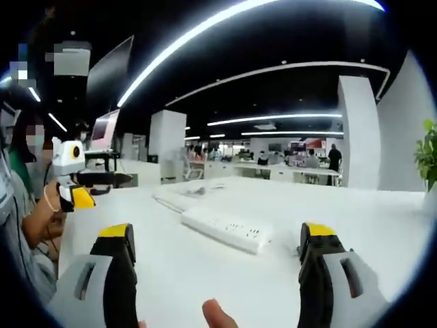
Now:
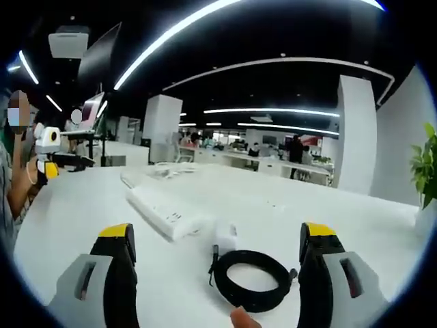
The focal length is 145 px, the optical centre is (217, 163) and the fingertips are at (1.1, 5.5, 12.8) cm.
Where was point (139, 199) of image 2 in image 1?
[193, 219]
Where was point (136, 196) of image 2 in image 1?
[188, 217]
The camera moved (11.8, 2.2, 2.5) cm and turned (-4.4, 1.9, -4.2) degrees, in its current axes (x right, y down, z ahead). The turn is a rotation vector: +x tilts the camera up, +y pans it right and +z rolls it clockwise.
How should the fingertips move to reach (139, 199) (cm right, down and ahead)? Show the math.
Match in image 1: (193, 219)
Lens distortion: too large to triangulate
Depth: about 27.9 cm
Right of the camera: about -17.1 cm
Down from the camera: about 7.8 cm
From the fingertips = (right, down, depth) - fingertips = (-17.1, 7.8, 27.9) - (1.1, 5.5, 12.8) = (-18.2, 2.3, 15.1) cm
Between the fingers? no
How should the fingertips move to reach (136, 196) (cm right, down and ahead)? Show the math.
Match in image 1: (188, 217)
Lens distortion: too large to triangulate
Depth: about 28.7 cm
Right of the camera: about -18.3 cm
Down from the camera: about 7.5 cm
From the fingertips = (right, down, depth) - fingertips = (-18.3, 7.5, 28.7) - (1.1, 5.5, 12.8) = (-19.4, 2.0, 15.9) cm
Between the fingers? no
